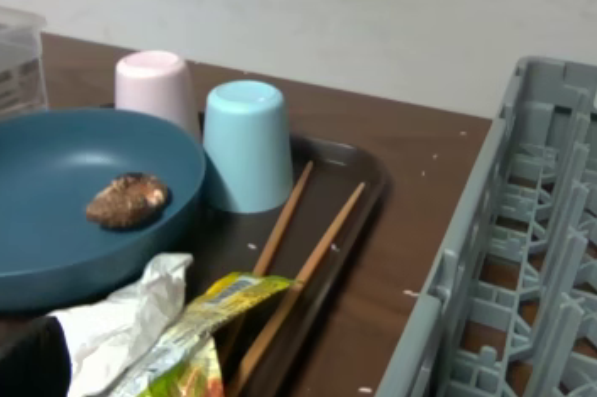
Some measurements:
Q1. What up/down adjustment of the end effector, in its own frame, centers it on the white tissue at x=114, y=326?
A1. Down: 11.3 centimetres

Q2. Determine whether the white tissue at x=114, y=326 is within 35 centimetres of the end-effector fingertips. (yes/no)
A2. Yes

